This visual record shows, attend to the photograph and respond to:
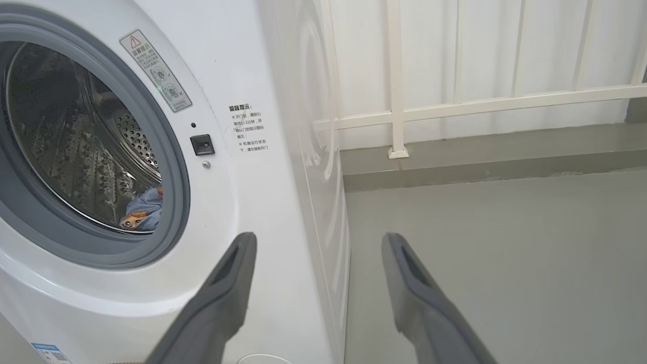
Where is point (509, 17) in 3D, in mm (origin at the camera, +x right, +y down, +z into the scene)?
(565, -500, 985)

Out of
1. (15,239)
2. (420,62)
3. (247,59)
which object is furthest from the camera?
(420,62)

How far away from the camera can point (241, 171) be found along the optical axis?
318 mm

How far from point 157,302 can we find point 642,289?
881 millimetres

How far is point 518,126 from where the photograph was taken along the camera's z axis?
119.5 cm

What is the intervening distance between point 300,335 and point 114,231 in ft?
1.106

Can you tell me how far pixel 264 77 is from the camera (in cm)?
27.3

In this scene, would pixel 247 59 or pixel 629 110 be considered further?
pixel 629 110

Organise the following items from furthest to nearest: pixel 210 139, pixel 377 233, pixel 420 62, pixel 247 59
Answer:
1. pixel 420 62
2. pixel 377 233
3. pixel 210 139
4. pixel 247 59

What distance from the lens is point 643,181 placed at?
95.7cm

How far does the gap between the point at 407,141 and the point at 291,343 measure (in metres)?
0.970

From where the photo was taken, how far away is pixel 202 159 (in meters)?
0.337

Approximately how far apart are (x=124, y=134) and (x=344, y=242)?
54.6 cm

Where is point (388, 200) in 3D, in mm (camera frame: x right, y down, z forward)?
(212, 62, 1058)

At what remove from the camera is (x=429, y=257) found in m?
0.792

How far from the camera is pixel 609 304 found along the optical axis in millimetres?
594

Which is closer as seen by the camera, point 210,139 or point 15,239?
point 210,139

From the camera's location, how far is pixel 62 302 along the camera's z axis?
0.454m

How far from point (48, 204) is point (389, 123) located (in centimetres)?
102.2

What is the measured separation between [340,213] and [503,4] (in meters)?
0.839

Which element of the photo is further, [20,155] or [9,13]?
[20,155]

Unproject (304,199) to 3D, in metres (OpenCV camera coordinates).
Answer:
(-0.021, 0.019, 0.346)

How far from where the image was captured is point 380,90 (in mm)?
1094
